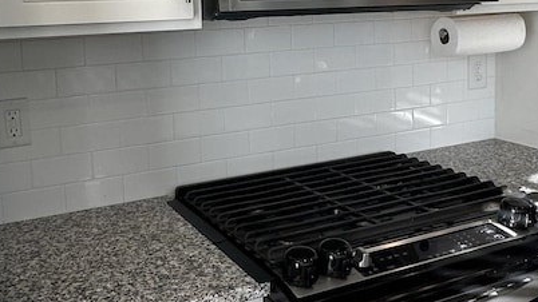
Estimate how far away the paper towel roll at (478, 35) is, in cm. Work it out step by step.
Edges: (430, 37), (527, 33)
Actual span ~ 30.5 cm
Span in pixels = sqrt((527 - 430)**2 + (37 - 33)**2) = 97 px
Focal length ~ 700 px
Distance from the camera = focal length * actual span / span in pixels = 700 * 30.5 / 97 = 220.1 cm
